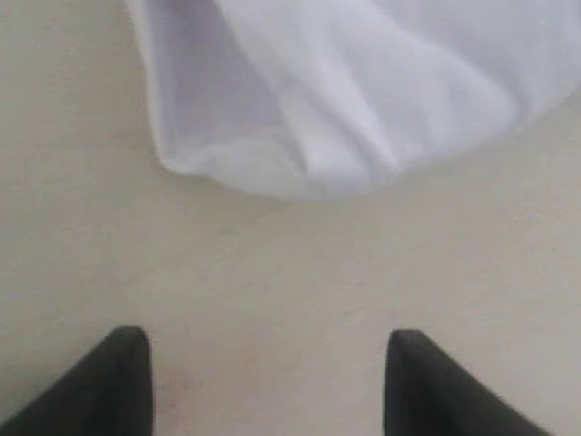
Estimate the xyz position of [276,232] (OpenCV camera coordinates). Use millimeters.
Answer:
(-3, 3, 137)

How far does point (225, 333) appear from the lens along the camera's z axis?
132 mm

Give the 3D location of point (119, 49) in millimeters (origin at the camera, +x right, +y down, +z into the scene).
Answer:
(-30, -30, 125)

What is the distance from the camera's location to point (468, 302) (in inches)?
6.18

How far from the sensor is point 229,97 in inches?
5.08

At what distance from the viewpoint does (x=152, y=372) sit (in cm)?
12.6

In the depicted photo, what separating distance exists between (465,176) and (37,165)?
90 millimetres

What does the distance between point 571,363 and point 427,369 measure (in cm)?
8.7

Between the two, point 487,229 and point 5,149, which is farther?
point 487,229

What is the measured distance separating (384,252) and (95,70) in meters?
0.068

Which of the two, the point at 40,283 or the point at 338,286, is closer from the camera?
the point at 40,283

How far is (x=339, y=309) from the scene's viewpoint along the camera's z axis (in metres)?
0.143

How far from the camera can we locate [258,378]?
13.5cm

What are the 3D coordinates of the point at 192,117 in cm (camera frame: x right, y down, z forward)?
(-1.8, -1.8, 12.9)

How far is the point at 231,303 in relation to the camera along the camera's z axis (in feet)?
0.435

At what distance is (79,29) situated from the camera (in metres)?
0.122

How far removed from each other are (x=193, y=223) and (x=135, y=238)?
11mm

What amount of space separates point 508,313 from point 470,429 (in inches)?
3.32

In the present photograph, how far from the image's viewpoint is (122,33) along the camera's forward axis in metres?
0.125

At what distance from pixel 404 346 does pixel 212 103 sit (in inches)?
2.20
